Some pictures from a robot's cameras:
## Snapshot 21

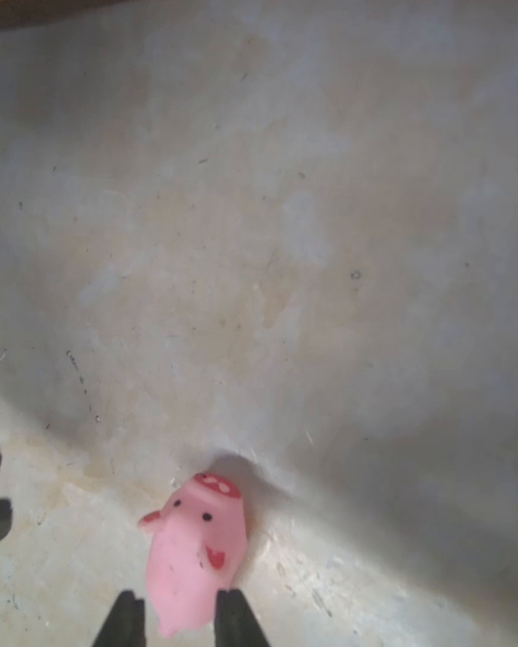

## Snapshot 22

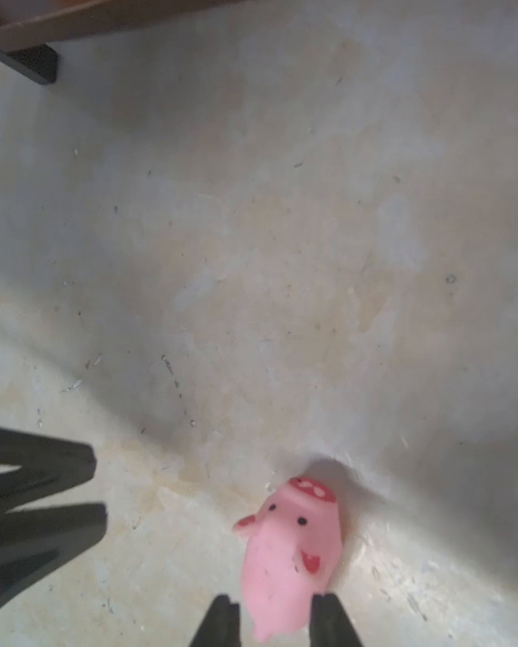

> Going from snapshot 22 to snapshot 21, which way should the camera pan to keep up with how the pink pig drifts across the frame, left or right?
left
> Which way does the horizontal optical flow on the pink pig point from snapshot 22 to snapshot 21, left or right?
left
